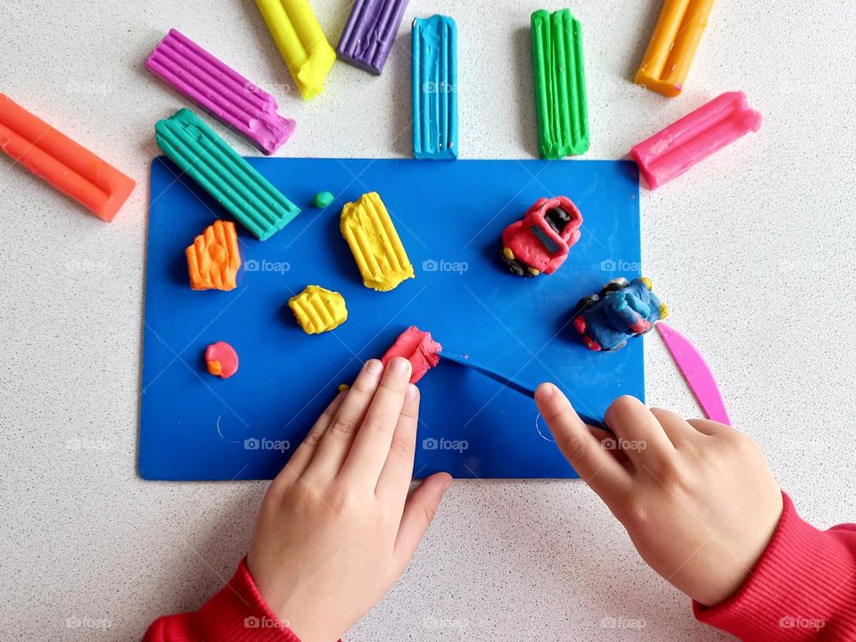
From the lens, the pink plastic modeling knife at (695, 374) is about 49.7 cm away.
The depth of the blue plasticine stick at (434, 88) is 50.1 cm.
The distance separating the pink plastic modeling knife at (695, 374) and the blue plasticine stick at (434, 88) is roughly 19.6 cm.
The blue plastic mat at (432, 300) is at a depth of 49.6 cm.
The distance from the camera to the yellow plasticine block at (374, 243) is 49.0 cm.
